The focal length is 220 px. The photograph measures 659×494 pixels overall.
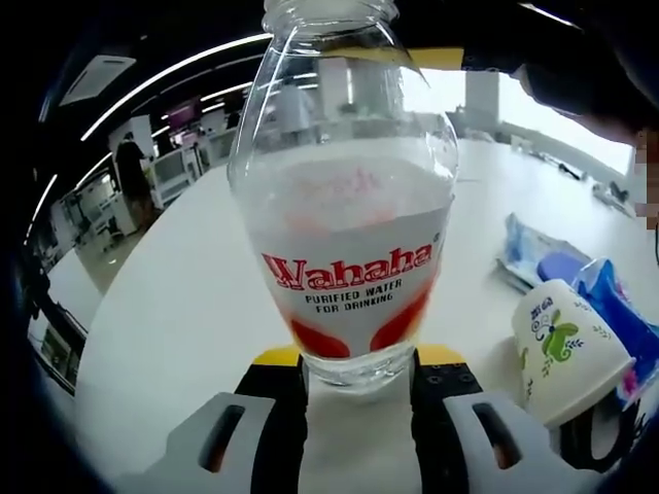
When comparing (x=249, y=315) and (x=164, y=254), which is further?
(x=164, y=254)

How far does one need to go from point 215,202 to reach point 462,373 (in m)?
0.478

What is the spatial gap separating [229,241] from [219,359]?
0.170 metres

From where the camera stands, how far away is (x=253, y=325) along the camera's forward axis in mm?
151

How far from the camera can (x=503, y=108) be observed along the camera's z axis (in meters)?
1.646

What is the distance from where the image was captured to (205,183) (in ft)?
1.778

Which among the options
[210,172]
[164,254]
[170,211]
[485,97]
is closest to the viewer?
[164,254]

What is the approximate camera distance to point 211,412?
0.047 meters

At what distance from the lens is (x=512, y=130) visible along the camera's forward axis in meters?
1.658

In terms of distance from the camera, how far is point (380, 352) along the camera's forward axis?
0.068 metres

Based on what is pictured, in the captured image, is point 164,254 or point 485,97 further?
point 485,97

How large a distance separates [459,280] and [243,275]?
20.3 cm

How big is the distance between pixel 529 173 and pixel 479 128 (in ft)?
6.309

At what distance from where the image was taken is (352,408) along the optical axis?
0.333 feet

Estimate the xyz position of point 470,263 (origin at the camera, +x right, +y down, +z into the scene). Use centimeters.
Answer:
(11.5, 0.9, 18.8)

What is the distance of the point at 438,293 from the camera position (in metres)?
0.164

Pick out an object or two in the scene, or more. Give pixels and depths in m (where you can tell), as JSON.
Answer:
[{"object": "water bottle", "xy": [345, 221]}, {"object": "white table", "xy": [185, 310], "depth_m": 0.161}, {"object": "paper cup", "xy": [566, 350]}]

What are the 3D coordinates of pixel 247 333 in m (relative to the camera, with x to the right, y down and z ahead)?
(-0.078, 0.060, 0.145)
